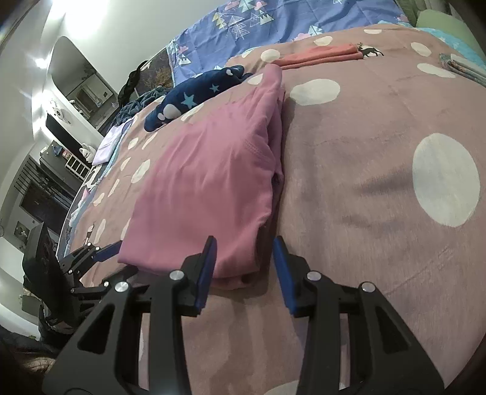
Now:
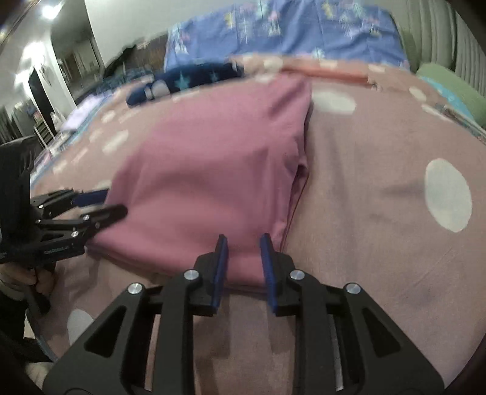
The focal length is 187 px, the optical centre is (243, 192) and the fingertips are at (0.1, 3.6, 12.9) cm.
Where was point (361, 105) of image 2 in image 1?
[345, 86]
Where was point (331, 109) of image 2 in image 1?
[312, 99]
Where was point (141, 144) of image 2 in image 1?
[156, 167]
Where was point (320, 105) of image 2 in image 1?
[300, 97]
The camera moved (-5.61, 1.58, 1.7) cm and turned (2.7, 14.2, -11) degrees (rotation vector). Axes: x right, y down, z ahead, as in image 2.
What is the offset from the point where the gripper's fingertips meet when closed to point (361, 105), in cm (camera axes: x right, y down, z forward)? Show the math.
Match in image 1: (345, 86)
Lens distortion: too large to triangulate
Estimated depth ≈ 19.0 cm
Right of the camera ≈ 15.5 cm
Down from the camera ≈ -11.4 cm
From the fingertips = (right, down, depth) - fingertips = (15.5, -11.4, 19.0) - (0.1, 3.6, 12.9) = (15.4, -15.0, 6.1) cm
Between the fingers? no
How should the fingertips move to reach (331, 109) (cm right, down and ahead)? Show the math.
Match in image 1: (312, 99)
Lens distortion: too large to triangulate
Estimated depth ≈ 19.1 cm
Right of the camera ≈ 10.6 cm
Down from the camera ≈ -10.0 cm
From the fingertips = (right, down, depth) - fingertips = (10.6, -10.0, 19.1) - (0.1, 3.6, 12.9) = (10.5, -13.6, 6.2) cm
Between the fingers? no
